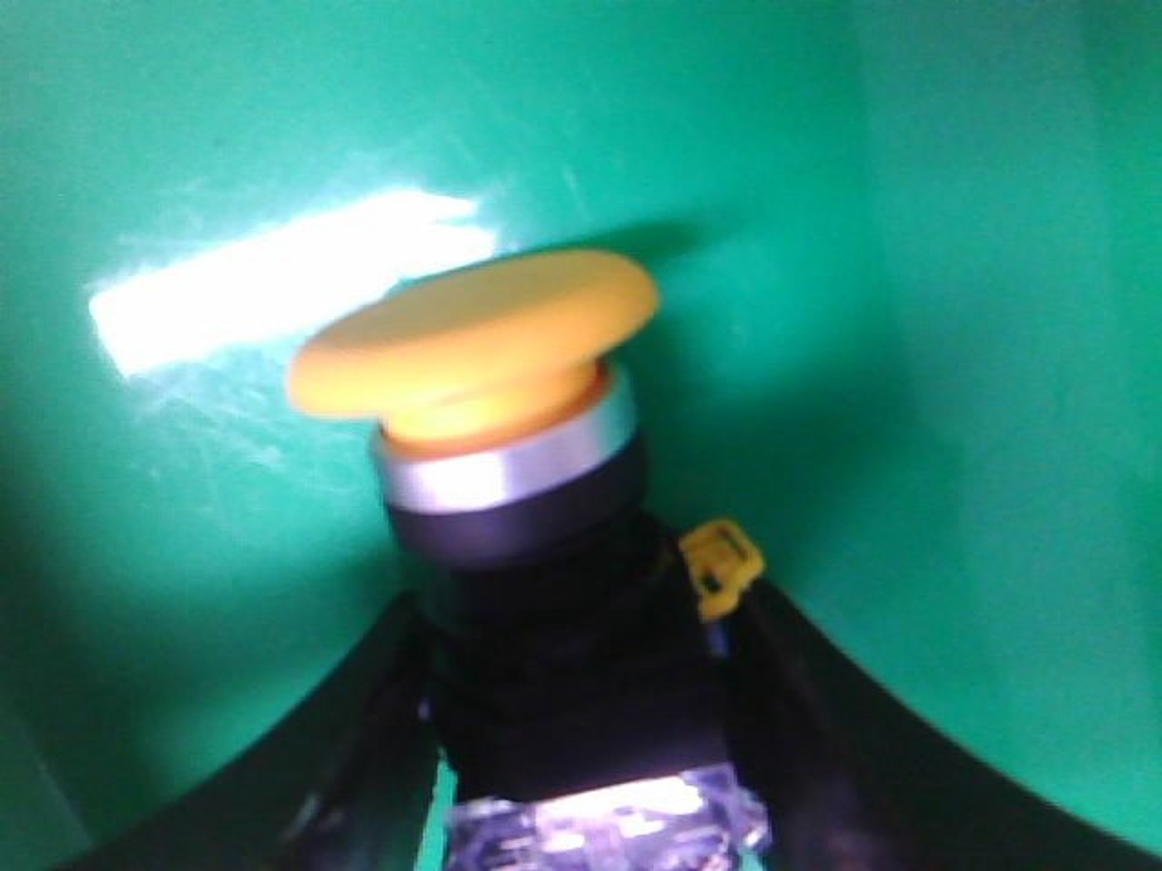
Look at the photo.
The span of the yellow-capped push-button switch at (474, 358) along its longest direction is 3.9 cm.
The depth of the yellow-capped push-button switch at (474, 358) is 8.7 cm.
